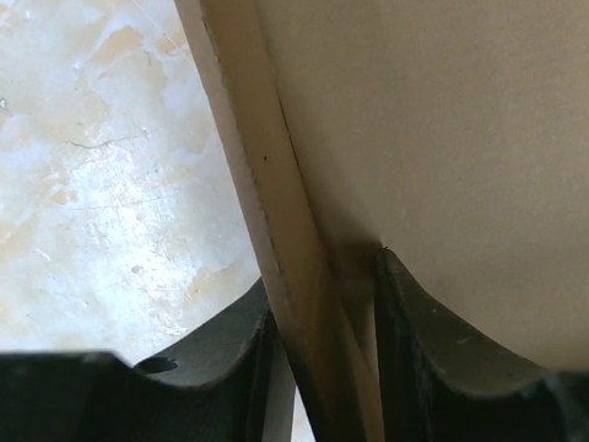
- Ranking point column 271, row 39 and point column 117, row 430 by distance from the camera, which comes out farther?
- point column 271, row 39
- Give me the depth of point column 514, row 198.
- approximately 5.6 inches
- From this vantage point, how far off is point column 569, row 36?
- approximately 5.1 inches
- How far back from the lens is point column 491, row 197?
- approximately 5.6 inches
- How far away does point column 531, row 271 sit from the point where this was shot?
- approximately 5.9 inches
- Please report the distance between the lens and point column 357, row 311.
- approximately 6.1 inches
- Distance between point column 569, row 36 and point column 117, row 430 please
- approximately 5.4 inches
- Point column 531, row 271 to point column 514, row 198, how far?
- approximately 0.9 inches
